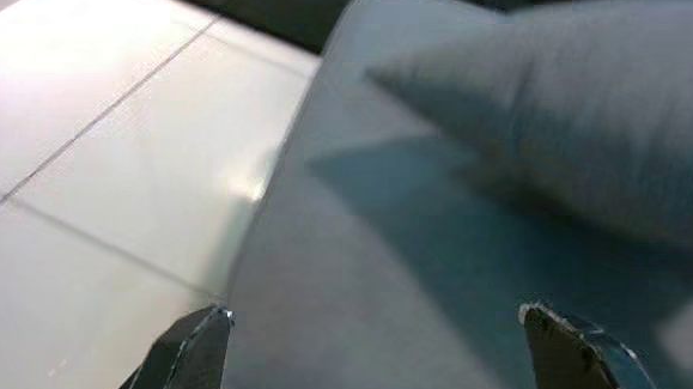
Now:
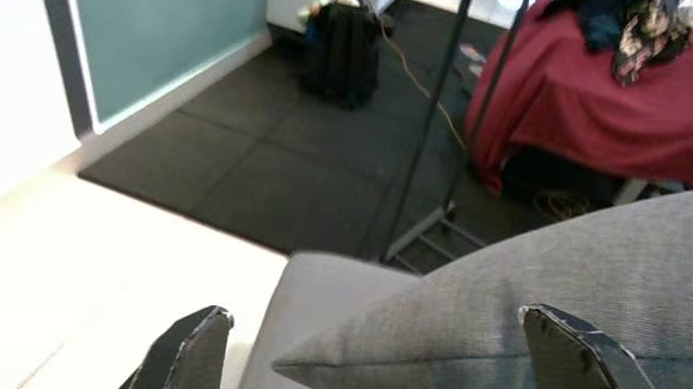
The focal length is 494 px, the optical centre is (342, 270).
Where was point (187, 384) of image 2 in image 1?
on the gripper
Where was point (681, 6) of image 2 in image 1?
out of view
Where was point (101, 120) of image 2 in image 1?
out of view
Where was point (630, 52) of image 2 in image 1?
out of view
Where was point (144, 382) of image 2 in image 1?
on the gripper
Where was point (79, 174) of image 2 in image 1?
out of view
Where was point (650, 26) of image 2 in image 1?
out of view
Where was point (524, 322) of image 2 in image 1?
on the gripper
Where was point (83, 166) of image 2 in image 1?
out of view
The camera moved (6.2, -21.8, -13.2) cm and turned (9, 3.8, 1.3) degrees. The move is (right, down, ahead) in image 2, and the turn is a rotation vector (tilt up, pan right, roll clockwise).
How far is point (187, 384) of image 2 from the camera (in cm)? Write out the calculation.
Match in image 1: it moves with the camera, so can't triangulate
Depth ≈ 8.4 cm
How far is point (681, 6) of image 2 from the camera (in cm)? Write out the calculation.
Match in image 1: out of view, so can't triangulate
Depth ≈ 123.4 cm
